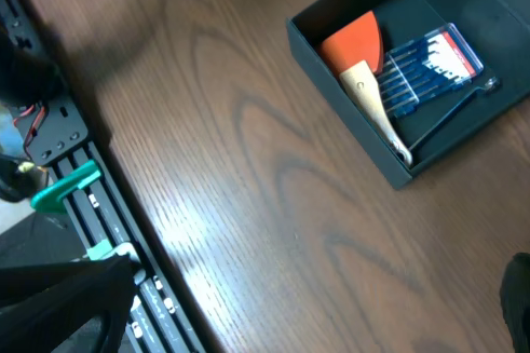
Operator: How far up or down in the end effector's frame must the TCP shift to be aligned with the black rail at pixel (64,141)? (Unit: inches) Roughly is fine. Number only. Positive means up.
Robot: -3
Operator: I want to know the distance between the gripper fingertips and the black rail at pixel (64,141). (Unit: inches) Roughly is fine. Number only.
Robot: 16
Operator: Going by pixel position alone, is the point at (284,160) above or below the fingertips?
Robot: above
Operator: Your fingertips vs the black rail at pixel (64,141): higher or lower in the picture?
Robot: lower
